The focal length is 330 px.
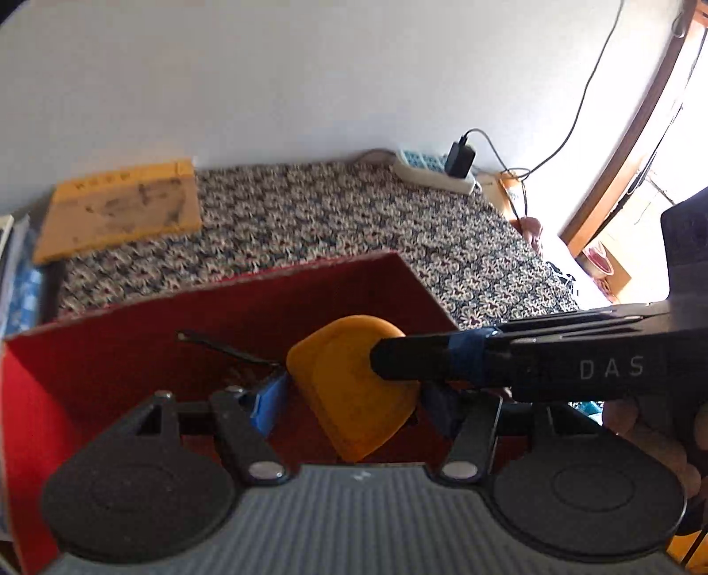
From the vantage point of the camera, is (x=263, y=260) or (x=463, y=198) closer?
(x=263, y=260)

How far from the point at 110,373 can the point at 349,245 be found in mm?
321

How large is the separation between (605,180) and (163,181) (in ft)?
5.39

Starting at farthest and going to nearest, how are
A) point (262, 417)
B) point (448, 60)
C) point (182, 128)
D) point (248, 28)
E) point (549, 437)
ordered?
point (448, 60)
point (182, 128)
point (248, 28)
point (262, 417)
point (549, 437)

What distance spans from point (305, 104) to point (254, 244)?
0.875ft

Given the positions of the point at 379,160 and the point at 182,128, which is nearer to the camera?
the point at 182,128

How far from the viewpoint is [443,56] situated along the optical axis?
19.19 inches

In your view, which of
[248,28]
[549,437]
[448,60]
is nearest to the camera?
[549,437]

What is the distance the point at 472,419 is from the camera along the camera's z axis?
0.08 meters

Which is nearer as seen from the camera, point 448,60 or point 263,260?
point 263,260

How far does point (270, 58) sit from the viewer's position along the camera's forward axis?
380 millimetres

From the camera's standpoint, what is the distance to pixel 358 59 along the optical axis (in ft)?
1.44

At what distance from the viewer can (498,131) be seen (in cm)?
70.0

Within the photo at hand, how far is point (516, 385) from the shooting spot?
88 millimetres

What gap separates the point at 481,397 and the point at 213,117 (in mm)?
508

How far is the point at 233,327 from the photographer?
0.671 feet

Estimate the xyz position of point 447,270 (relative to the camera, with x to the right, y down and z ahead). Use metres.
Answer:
(0.112, -0.031, 0.438)

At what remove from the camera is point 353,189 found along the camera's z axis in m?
0.52

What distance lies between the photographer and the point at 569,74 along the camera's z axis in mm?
625

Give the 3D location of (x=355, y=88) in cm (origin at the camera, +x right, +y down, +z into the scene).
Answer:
(-1.6, -34.7, 48.3)

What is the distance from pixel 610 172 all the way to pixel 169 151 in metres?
1.64

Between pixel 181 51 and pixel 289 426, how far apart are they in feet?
1.57

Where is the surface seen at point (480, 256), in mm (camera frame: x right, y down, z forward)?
(177, -56, 481)
